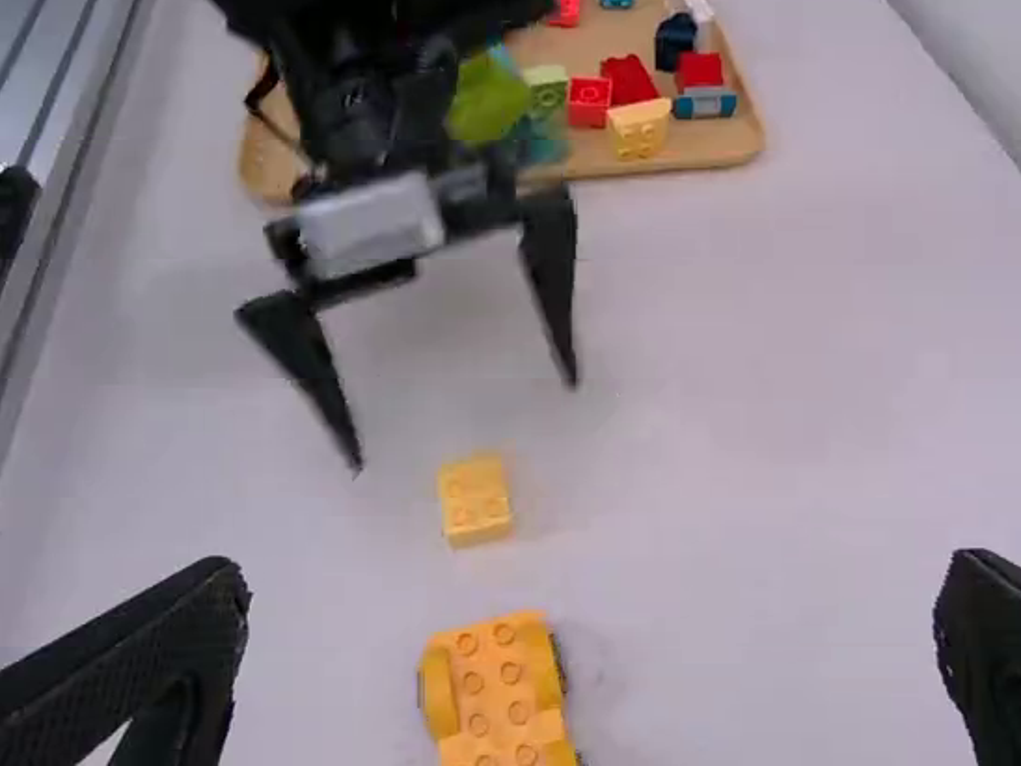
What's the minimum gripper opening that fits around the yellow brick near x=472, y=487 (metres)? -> 0.032 metres
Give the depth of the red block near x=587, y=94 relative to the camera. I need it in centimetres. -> 54.3 centimetres
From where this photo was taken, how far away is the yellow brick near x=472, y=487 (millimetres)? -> 359 millimetres
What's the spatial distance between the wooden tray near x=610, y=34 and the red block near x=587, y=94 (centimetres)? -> 11.7 centimetres
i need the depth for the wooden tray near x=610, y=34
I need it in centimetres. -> 62.7 centimetres
